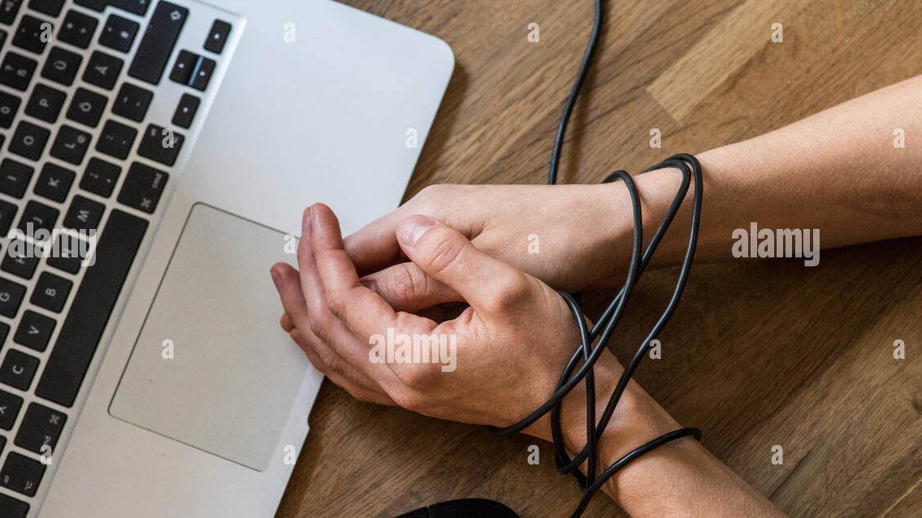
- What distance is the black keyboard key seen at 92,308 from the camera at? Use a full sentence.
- From where the picture was taken, the black keyboard key seen at 92,308 is about 0.546 meters away.
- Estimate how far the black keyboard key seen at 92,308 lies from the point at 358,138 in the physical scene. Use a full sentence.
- The 3D distance between the point at 358,138 and the black keyboard key seen at 92,308 comes to 0.145 meters.
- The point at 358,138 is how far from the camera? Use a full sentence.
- The distance between the lens and the point at 358,138 is 0.574 meters.
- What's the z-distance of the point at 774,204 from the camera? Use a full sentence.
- Measured from the camera, the point at 774,204 is 0.564 meters away.
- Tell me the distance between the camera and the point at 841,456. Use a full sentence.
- The z-distance from the camera to the point at 841,456 is 0.572 meters.
